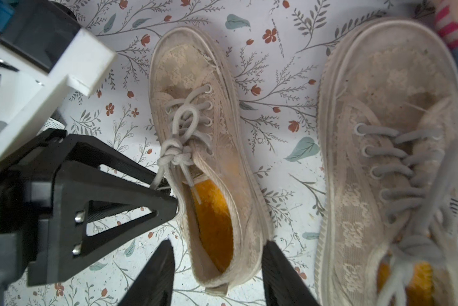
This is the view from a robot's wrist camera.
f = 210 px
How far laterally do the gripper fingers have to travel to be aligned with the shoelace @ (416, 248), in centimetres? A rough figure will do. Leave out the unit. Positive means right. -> 10
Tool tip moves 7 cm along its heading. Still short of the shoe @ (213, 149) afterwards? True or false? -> true
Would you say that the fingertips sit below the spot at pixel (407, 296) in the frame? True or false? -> false
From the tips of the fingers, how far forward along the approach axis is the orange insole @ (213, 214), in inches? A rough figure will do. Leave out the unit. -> 3
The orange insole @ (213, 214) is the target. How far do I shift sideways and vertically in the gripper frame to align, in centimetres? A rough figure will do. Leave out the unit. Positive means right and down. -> -1, 6
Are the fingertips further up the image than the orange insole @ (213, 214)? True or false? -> false
